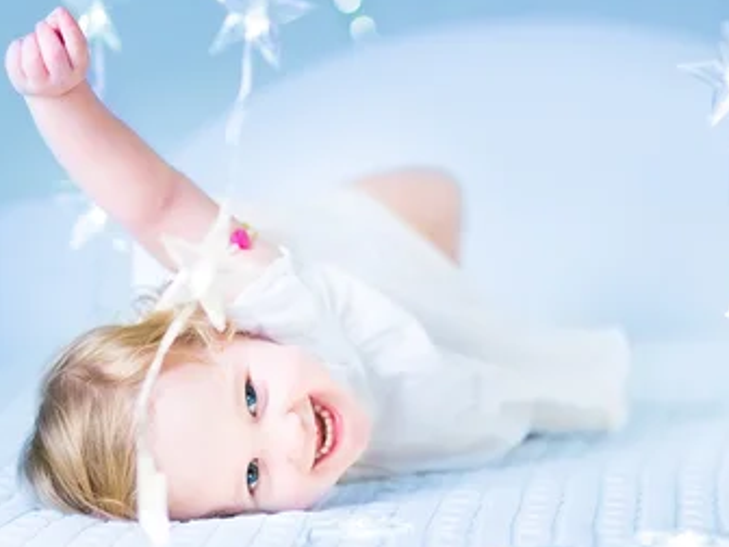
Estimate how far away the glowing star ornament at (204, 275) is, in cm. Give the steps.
Endpoints: (225, 206), (190, 308)
Actual span ≈ 7.4 cm
Apparent span = √((225 − 190)² + (308 − 206)²) = 108 px
Focal length ≈ 1660 px
Depth = focal length × actual span / apparent span = 1660 × 7.4 / 108 = 113.7 cm
